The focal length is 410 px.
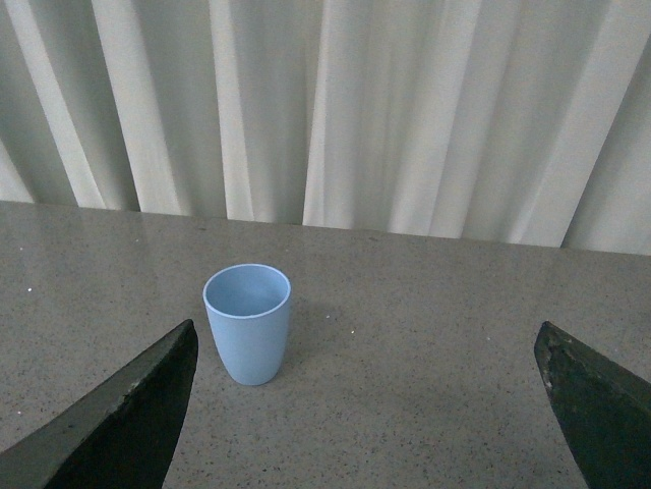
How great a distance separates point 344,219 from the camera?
0.672 metres

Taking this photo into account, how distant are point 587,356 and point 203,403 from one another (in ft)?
1.206

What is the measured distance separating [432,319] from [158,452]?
451mm

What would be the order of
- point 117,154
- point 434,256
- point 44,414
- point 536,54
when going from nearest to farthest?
point 44,414
point 536,54
point 434,256
point 117,154

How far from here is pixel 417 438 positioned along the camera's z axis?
14.19 inches

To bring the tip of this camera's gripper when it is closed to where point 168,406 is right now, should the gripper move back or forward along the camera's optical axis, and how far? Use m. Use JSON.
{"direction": "back", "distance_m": 0.018}

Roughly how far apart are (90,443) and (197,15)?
60.5cm

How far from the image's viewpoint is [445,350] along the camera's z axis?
0.453 m

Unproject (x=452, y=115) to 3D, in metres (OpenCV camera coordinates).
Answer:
(0.171, -0.182, 0.545)

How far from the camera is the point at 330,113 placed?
0.562m

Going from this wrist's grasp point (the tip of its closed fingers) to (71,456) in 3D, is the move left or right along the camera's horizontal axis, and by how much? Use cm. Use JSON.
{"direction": "left", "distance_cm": 4.6}

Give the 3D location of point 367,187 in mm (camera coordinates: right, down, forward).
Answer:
(68, -100, 652)

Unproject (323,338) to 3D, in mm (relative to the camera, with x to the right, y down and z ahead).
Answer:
(-1, 101, 466)

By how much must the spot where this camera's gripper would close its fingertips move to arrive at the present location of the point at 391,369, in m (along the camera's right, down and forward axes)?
(0.061, 0.104, 0.326)

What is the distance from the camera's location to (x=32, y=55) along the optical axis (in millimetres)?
569

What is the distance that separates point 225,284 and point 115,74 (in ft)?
1.258

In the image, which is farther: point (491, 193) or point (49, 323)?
point (491, 193)

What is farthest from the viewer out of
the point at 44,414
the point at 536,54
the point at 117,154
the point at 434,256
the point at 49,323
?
the point at 117,154

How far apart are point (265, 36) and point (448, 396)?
1.616 ft

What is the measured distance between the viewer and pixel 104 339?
1.479 ft

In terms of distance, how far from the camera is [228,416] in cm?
37.5

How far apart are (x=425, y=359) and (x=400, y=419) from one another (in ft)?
0.282

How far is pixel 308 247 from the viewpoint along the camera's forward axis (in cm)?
63.6

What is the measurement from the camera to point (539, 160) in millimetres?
587

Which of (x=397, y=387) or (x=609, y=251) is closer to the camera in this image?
(x=397, y=387)

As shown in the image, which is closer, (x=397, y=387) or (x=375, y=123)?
(x=397, y=387)

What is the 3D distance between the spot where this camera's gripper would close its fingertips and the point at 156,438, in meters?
0.050
